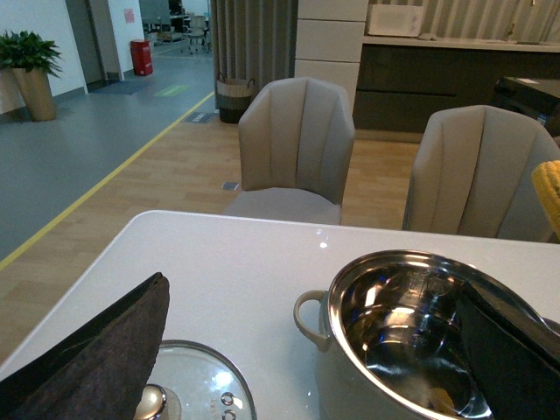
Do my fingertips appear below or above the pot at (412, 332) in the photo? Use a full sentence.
In the photo, the fingertips are above the pot at (412, 332).
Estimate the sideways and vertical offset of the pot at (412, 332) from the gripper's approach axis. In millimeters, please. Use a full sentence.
In the gripper's frame, pointing the fingers straight at the pot at (412, 332) calls for a shift of 170 millimeters right and 299 millimeters down.
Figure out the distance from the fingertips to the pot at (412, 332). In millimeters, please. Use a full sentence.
The straight-line distance between the gripper tips and the pot at (412, 332) is 423 millimeters.
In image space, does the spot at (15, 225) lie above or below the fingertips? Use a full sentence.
In the image, the spot at (15, 225) is above the fingertips.
